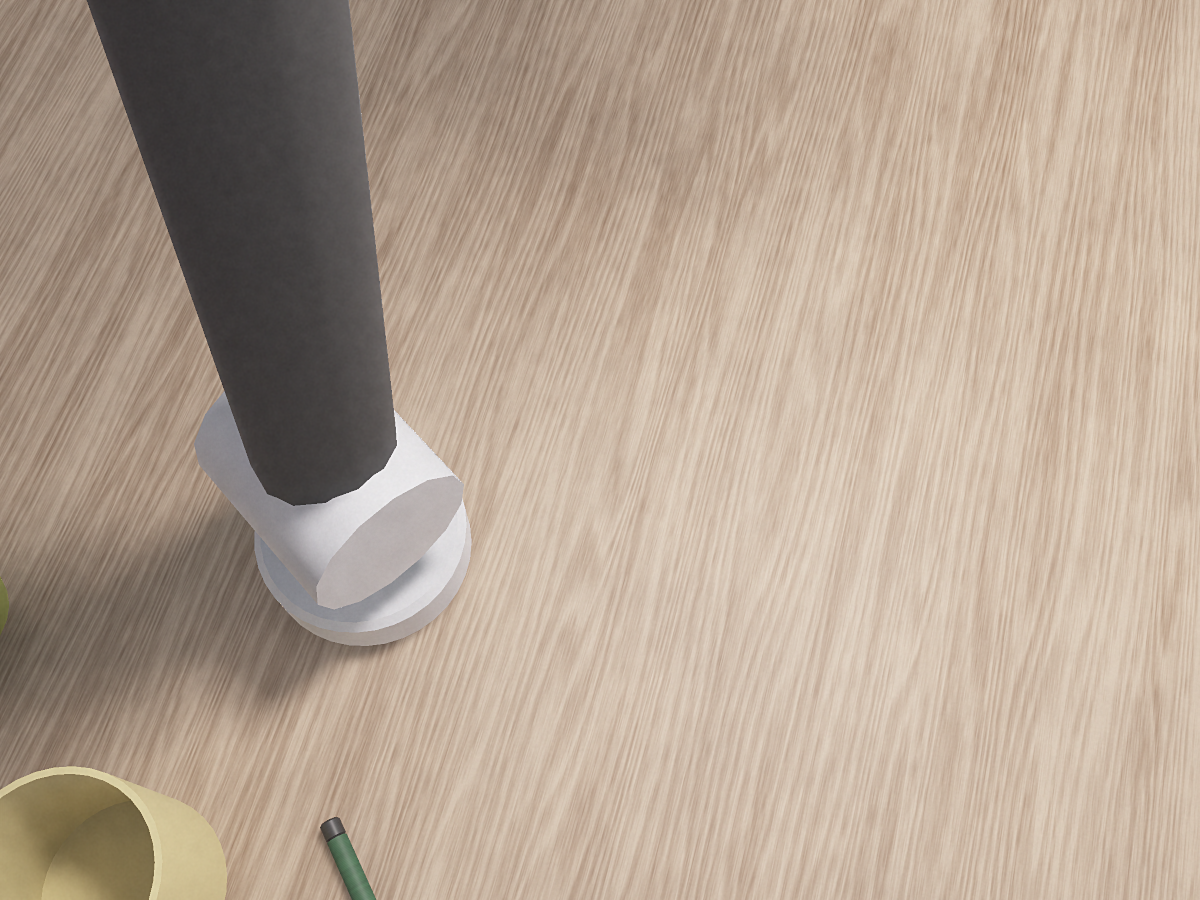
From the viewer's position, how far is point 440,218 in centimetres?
70.6

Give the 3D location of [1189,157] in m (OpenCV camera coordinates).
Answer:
(0.362, -0.180, 0.726)

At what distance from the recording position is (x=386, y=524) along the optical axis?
0.495 metres

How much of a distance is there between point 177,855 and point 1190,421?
0.561 m

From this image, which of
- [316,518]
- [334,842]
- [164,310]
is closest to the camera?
[316,518]

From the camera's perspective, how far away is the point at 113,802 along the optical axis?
564mm

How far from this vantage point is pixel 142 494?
0.635 meters

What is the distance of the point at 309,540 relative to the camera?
485 millimetres

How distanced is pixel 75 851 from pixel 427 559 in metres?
0.214

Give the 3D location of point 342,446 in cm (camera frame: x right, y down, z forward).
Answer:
(-9.8, -0.1, 44.8)

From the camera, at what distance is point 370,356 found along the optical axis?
41.6cm

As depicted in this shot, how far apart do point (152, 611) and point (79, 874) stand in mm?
129

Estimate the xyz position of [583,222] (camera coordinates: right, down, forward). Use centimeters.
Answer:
(-1.0, -13.6, 70.5)

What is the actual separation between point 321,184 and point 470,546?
31.7 cm

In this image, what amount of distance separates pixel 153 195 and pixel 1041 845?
60.7 cm

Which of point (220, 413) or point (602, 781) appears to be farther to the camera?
point (602, 781)

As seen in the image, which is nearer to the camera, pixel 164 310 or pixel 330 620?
pixel 330 620

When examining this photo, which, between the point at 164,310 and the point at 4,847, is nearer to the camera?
the point at 4,847

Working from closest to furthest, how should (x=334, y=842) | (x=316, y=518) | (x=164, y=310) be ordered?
(x=316, y=518) → (x=334, y=842) → (x=164, y=310)

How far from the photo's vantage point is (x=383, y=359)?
0.434 m

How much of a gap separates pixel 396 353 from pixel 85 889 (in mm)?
312

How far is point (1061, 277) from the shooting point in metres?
0.692

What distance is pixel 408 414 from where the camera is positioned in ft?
2.148
